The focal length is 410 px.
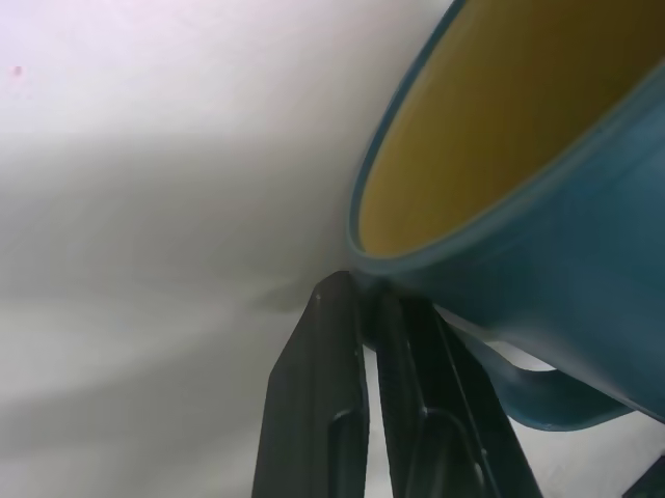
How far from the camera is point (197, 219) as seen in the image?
91mm

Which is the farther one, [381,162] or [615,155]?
[381,162]

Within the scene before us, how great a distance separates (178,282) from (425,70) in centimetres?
7.9

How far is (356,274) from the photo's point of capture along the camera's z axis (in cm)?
8.5

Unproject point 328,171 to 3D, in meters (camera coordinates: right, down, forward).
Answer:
(-0.001, -0.020, 0.101)

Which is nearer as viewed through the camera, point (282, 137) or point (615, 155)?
point (615, 155)

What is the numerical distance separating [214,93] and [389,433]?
2.95 inches

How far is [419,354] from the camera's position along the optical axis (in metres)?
0.066

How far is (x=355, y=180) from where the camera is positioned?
0.325 ft

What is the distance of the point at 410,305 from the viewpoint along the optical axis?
76 mm

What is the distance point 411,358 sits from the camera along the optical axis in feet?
0.216

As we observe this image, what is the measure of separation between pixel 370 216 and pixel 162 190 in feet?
0.149

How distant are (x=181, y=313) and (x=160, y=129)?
0.041 meters

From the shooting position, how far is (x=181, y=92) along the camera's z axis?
0.083 metres

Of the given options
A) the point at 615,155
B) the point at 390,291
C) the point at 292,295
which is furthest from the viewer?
the point at 292,295

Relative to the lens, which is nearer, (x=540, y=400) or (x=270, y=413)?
(x=270, y=413)

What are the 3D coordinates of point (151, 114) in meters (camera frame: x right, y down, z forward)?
(-0.037, -0.028, 0.082)

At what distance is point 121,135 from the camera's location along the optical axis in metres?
0.082

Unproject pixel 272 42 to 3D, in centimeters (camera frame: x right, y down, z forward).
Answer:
(-1.3, -4.6, 8.9)

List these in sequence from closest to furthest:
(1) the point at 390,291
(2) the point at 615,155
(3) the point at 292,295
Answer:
(2) the point at 615,155, (1) the point at 390,291, (3) the point at 292,295

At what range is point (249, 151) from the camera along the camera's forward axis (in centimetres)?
9.2
